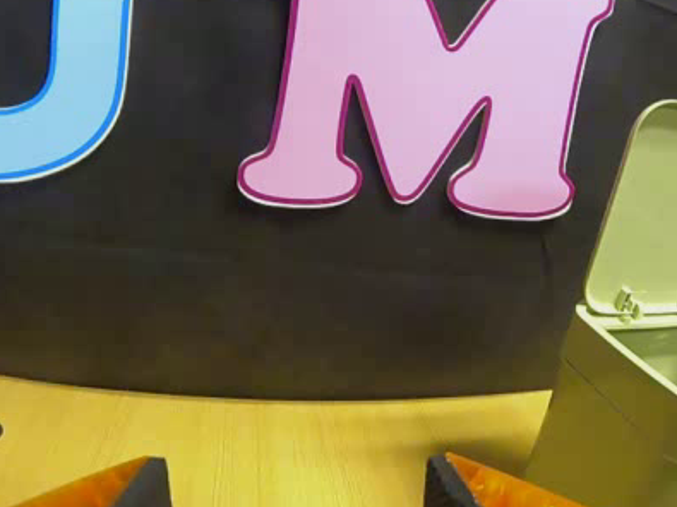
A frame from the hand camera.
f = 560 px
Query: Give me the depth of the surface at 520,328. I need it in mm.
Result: 658 mm
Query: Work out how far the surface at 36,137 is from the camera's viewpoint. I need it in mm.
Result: 435 mm
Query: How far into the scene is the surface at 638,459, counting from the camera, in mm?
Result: 299 mm
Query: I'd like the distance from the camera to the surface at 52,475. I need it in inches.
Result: 18.8 in
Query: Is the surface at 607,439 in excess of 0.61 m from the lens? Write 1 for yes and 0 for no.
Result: 0
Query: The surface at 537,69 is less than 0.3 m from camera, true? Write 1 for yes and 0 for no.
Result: 0
